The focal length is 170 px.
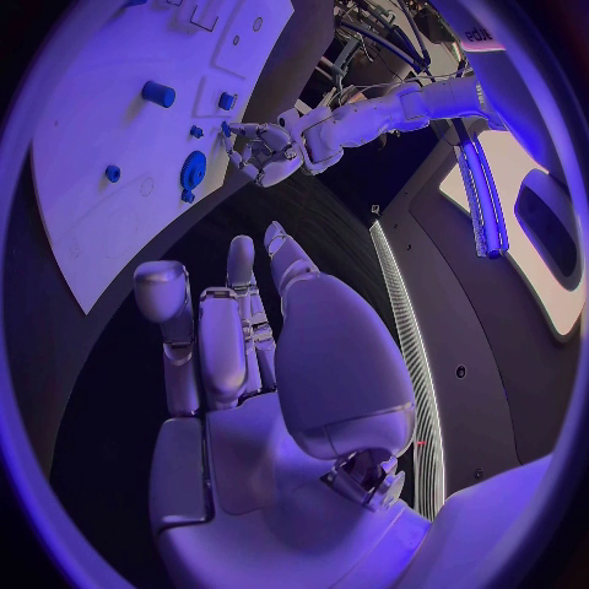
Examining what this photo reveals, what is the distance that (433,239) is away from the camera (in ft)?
4.85

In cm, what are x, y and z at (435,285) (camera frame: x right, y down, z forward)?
(149.2, -7.6, 131.4)

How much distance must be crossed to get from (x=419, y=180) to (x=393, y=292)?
1.73 metres

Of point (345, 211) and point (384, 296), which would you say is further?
point (345, 211)

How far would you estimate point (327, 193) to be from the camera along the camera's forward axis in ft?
7.84

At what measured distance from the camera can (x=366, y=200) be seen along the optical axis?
96.99 inches

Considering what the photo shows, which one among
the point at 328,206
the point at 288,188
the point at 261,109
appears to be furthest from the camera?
the point at 328,206

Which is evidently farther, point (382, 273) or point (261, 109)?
point (382, 273)

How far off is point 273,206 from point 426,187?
7.832 ft

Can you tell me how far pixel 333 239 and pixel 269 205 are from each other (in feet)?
2.43

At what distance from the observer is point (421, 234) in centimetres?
168.2

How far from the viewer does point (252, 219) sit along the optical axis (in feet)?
3.51

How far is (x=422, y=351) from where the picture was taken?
1183 mm

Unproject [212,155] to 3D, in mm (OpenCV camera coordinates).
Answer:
(-159, -231, 274)

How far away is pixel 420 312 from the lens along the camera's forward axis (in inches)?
54.35

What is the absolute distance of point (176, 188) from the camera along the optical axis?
0.22m

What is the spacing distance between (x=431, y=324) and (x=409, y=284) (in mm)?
537

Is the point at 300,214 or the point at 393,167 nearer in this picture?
the point at 300,214

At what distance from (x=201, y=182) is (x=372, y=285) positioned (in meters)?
1.83

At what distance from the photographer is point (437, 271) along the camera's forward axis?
132.6 centimetres

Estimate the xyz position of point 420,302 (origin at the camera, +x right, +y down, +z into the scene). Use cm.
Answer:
(136.5, 6.7, 141.6)

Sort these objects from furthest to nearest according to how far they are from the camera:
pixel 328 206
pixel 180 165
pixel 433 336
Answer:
pixel 328 206 → pixel 433 336 → pixel 180 165

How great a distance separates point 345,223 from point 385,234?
0.80m
